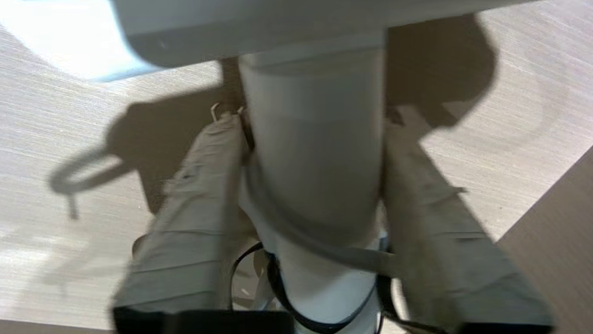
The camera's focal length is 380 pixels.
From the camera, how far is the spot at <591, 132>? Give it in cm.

16.6 centimetres.

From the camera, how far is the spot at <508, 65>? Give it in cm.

14.0 centimetres.

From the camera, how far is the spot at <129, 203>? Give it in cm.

14.9 centimetres.

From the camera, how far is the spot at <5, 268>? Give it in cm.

16.0 centimetres.

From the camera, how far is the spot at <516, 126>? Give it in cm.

15.8 centimetres.

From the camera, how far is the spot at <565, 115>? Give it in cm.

15.8 centimetres.

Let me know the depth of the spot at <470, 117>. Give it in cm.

15.1 centimetres.

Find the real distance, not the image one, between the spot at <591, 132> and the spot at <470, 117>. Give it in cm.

6.1 centimetres.

